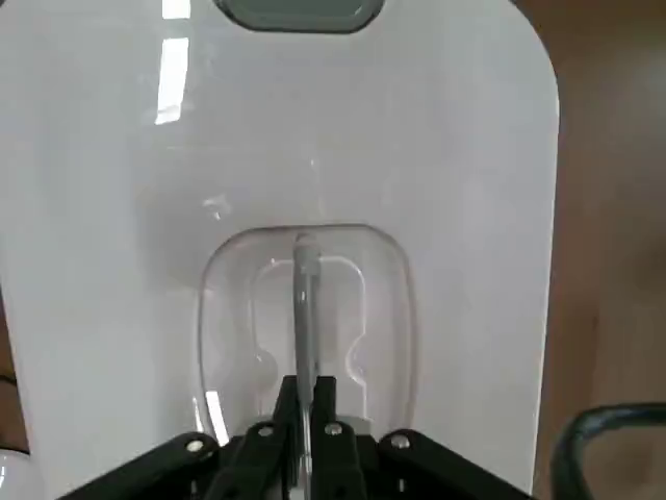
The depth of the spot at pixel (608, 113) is 18.1 inches.
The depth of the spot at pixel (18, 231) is 5.6 inches.
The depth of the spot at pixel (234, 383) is 6.7 inches.
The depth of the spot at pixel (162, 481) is 3.6 inches.
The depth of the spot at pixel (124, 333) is 6.2 inches.
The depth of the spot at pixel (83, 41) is 5.4 inches.
